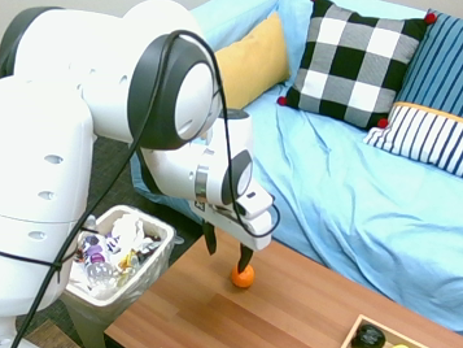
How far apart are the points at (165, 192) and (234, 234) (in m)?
0.196
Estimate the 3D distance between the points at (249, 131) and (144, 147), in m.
0.214
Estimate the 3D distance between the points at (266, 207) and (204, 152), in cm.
17.7
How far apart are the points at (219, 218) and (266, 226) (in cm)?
10.8
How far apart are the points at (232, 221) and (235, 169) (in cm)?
18.5
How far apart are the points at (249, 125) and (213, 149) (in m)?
0.093
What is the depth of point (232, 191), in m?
0.845
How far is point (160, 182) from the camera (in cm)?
87.2
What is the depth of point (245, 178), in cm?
87.1
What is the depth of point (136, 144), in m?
0.780
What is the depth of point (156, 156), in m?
0.817
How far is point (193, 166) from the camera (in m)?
0.844
